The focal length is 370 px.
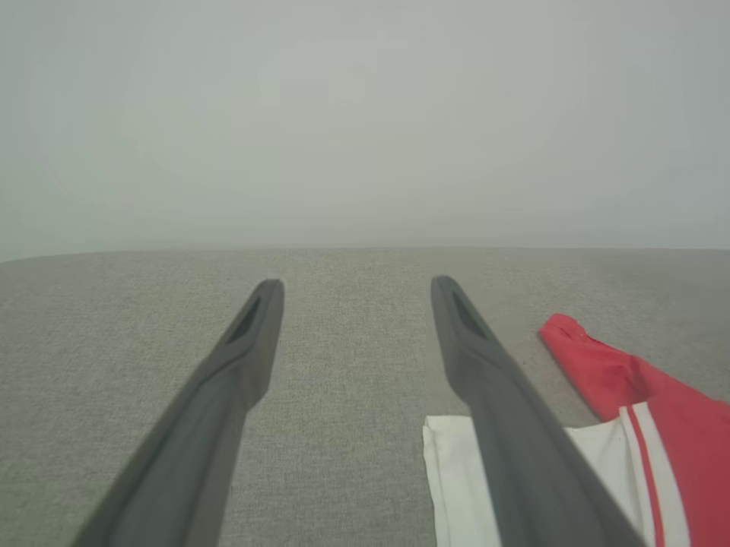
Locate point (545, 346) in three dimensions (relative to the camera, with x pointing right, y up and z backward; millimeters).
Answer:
(143, -58, -294)

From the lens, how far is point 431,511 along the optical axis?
0.19 metres

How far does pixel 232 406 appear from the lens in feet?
0.23

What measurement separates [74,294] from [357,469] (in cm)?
30.2

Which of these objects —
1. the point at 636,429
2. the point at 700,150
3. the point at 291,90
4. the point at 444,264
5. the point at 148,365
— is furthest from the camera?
the point at 700,150

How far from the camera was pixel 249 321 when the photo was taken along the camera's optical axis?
0.293ft

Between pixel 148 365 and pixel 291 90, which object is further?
pixel 291 90

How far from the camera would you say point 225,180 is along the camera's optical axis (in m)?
0.53

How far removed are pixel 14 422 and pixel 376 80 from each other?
482 millimetres

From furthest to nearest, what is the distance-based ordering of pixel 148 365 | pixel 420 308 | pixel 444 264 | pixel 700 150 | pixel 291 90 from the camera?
pixel 700 150
pixel 291 90
pixel 444 264
pixel 420 308
pixel 148 365

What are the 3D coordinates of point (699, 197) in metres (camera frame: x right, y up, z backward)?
(0.597, 0.136, -0.631)

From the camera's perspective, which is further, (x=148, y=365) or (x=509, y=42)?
(x=509, y=42)

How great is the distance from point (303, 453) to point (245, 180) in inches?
16.41

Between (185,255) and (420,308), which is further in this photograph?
(185,255)

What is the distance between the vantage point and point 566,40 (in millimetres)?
473

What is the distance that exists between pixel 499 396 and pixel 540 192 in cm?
60.0

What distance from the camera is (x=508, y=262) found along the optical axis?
0.41m

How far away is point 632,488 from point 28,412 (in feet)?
1.18

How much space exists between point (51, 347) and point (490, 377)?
1.085ft

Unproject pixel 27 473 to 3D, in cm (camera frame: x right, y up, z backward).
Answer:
(-18.2, -10.8, -19.9)

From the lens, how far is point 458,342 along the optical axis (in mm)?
81

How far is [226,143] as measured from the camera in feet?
1.65

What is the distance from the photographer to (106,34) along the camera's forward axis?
0.42 meters
